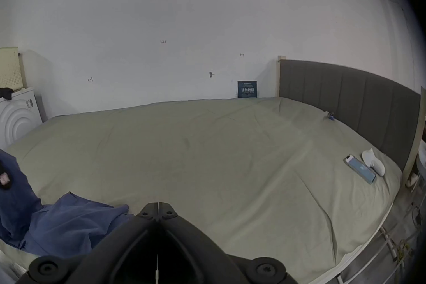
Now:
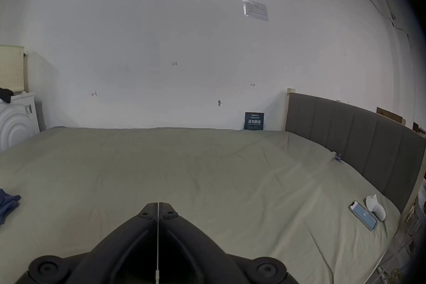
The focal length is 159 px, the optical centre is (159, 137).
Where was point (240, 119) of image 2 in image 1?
[232, 88]
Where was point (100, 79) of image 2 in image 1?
[94, 65]
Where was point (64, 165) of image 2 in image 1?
[67, 143]
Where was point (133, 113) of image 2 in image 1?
[129, 92]
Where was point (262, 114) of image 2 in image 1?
[254, 82]
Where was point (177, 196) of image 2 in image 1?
[168, 153]
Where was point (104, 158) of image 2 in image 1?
[103, 132]
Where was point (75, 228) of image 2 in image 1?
[78, 187]
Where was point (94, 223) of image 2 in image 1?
[95, 180]
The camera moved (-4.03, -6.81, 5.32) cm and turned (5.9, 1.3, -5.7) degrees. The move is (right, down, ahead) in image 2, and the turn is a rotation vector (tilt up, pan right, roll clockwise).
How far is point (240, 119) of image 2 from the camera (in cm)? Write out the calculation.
Same point in image 1: (232, 88)
Lens distortion: too large to triangulate
Depth by eye ≈ 113.8 cm
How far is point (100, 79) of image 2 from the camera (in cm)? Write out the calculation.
Same point in image 1: (94, 65)
Lens distortion: too large to triangulate
Depth by eye ≈ 115.3 cm
